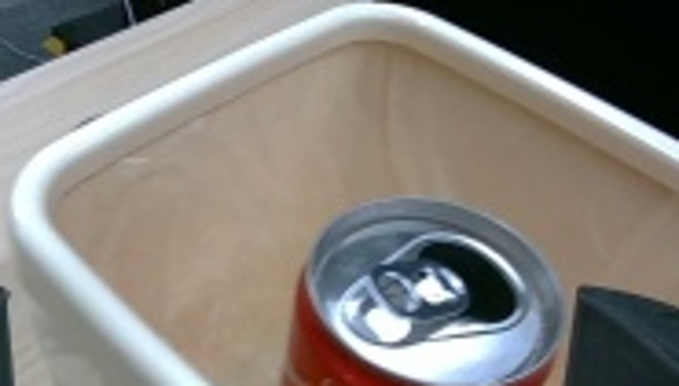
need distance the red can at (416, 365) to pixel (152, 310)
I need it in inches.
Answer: 5 in.
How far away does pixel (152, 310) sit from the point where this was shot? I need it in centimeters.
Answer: 25 cm.
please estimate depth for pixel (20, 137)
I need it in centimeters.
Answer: 42 cm.
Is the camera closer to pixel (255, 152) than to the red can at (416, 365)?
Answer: No.
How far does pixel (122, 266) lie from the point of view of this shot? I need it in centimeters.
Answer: 23 cm.
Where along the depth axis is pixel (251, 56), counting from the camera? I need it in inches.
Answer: 9 in.
